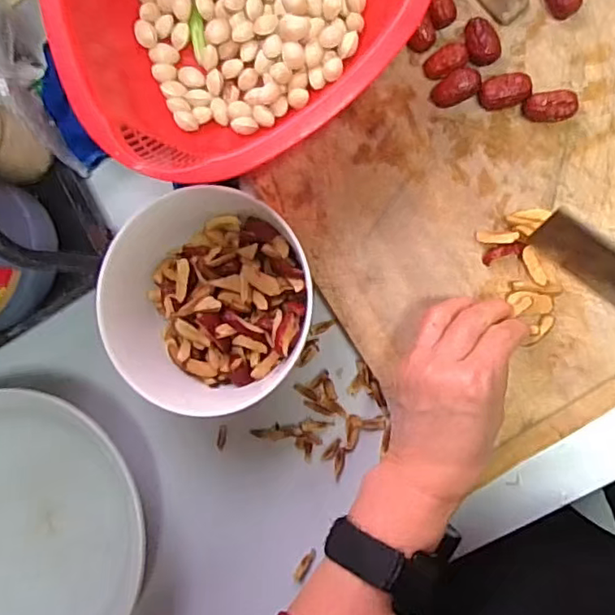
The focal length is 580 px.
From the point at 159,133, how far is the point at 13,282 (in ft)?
0.484

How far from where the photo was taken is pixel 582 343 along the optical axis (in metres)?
0.380

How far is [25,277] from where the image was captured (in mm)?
423

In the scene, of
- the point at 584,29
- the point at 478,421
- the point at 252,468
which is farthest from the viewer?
the point at 252,468

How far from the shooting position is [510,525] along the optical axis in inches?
16.27

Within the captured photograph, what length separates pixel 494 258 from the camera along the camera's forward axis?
1.287 feet

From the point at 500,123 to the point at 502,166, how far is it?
0.031m

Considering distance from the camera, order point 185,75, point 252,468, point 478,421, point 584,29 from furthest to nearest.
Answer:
point 252,468, point 185,75, point 584,29, point 478,421

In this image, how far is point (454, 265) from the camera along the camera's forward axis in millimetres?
402

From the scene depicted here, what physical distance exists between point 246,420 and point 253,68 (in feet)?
0.874

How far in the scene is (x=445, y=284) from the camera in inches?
15.89

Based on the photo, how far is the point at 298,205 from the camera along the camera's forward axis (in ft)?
1.403

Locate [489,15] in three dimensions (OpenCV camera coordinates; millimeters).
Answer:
(128, -205, 389)

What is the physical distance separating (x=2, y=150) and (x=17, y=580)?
327mm

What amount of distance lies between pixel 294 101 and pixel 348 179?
0.069m

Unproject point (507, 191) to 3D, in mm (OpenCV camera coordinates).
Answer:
(139, -81, 391)

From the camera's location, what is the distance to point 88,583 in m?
0.465

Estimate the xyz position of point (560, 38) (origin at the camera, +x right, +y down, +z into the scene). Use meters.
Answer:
(0.173, -0.184, 0.380)

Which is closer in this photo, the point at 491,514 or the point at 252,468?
the point at 491,514

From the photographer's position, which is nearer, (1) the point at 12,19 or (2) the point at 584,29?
(2) the point at 584,29

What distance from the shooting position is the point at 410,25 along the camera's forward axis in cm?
33.4

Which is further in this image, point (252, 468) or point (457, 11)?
point (252, 468)

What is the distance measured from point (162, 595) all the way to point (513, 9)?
0.511 meters
